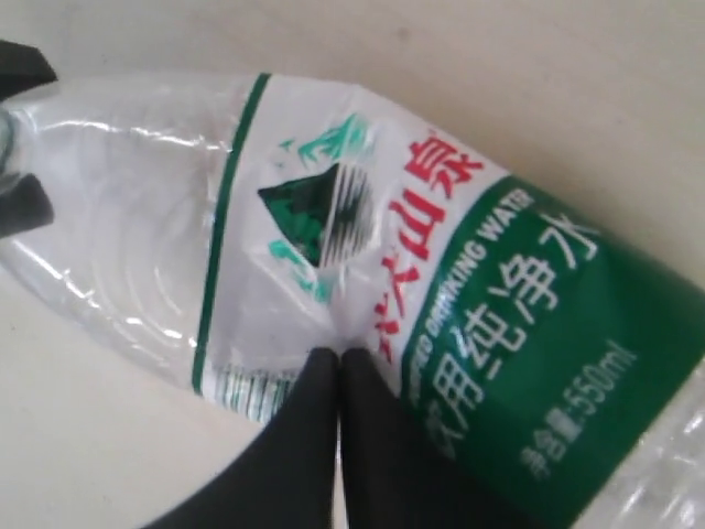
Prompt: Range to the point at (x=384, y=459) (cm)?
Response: 7.5 cm

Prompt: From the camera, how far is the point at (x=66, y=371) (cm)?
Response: 20.4 cm

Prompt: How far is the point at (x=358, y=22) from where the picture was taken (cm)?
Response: 11.8 cm

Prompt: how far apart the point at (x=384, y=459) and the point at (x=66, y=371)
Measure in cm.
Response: 17.1 cm

